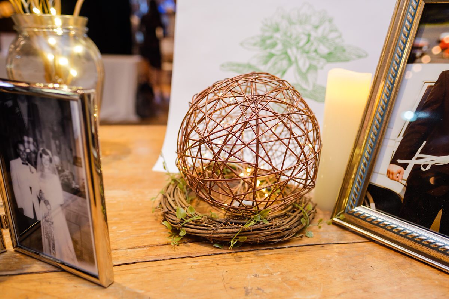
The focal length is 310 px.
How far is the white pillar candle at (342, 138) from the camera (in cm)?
58.6
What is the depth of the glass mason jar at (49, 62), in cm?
73.4
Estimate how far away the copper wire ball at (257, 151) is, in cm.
49.5
